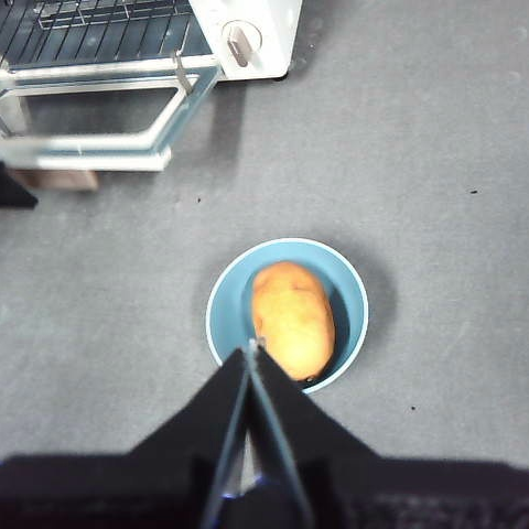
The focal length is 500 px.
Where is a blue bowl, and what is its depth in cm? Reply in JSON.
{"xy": [351, 299], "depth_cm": 37.1}
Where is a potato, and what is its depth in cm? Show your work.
Position in the image: (293, 317)
Edge pixels: (274, 263), (312, 379)
Size in pixels = √((312 - 274)² + (379 - 263)²) = 122 px
Physical size ≈ 9.2 cm
Depth = focal length · physical size / size in pixels = 500 · 9.2 / 122 = 37.7 cm
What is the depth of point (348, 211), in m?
0.442
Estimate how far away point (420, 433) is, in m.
0.358
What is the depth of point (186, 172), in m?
0.507
